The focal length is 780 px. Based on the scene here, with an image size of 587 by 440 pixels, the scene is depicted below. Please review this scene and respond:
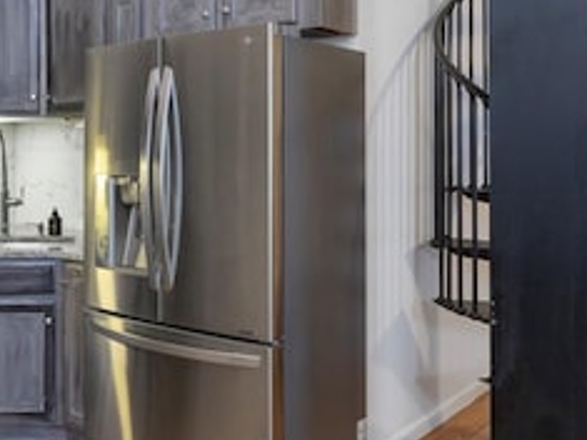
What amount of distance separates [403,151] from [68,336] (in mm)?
1894

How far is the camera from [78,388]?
3.69m

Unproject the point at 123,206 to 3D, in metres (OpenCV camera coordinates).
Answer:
(-0.71, -0.05, 3.19)

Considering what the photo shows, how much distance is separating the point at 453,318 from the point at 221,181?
2.17m

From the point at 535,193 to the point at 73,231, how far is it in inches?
123

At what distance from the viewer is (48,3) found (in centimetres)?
401

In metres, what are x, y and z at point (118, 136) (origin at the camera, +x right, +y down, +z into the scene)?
(-0.74, -0.35, 3.19)

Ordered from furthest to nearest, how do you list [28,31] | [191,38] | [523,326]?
[28,31] → [191,38] → [523,326]

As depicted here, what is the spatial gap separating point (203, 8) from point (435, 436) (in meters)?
2.47

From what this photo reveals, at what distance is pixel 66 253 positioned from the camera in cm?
365

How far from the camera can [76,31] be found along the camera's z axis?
12.9ft

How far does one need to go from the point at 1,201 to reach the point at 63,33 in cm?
110

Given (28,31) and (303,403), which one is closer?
(303,403)

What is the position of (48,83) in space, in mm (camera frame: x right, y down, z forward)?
(-1332, -742, 4041)

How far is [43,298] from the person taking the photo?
3638mm

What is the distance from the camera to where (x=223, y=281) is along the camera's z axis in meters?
2.99

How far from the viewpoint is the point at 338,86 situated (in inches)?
129

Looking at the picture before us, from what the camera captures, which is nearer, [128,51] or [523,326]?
[523,326]

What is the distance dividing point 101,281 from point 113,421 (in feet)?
1.94

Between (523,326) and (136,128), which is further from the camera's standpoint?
(136,128)

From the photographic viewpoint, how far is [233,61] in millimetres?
2891

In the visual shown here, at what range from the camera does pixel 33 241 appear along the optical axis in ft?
13.4

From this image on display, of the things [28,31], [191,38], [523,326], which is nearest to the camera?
[523,326]
